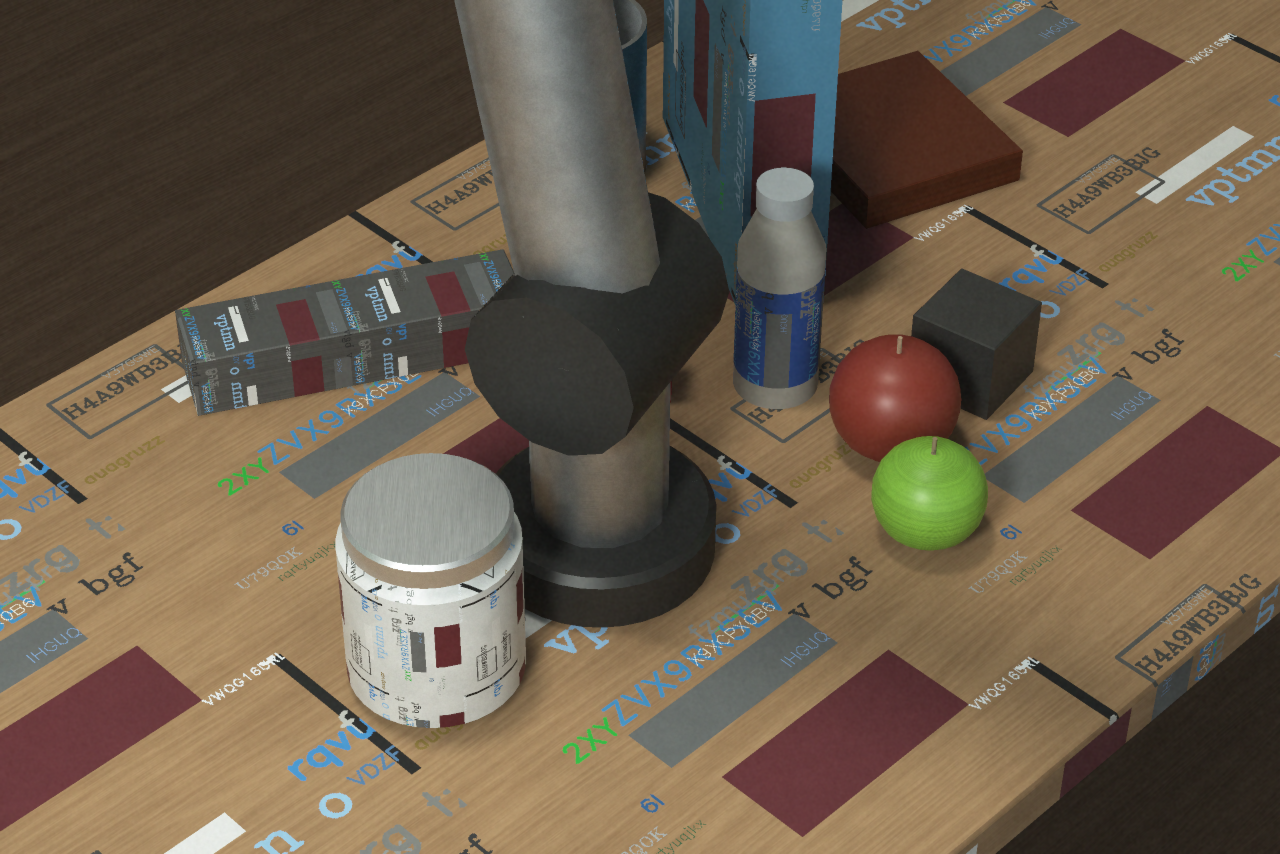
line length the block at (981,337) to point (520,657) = 0.3 m
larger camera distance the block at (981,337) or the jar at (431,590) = the block
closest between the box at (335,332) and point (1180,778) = the box at (335,332)
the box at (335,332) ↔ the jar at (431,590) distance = 0.3 m
